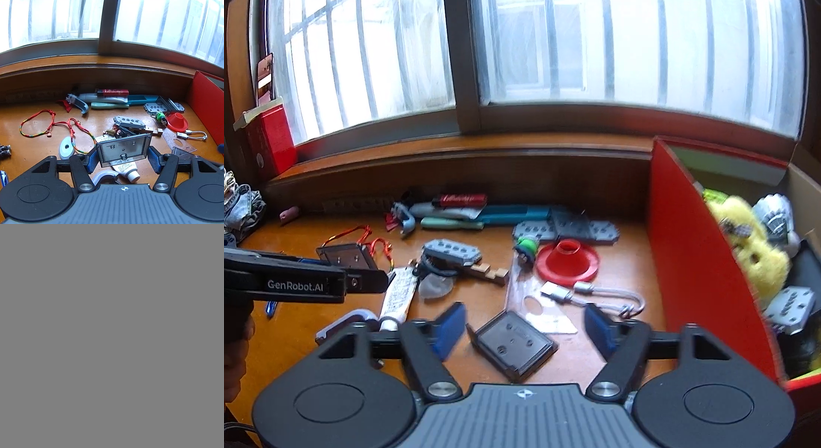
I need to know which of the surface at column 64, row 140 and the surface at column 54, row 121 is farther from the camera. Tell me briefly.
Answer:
The surface at column 54, row 121 lies farther out.
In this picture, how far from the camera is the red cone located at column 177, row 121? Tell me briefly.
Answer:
Somewhere near 11.4 in.
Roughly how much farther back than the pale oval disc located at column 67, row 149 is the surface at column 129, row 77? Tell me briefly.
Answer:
About 4.9 in.
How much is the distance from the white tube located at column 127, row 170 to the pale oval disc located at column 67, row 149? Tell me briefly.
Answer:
Around 4.5 in.
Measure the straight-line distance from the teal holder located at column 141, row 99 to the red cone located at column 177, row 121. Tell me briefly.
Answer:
Looks like 4.7 in.
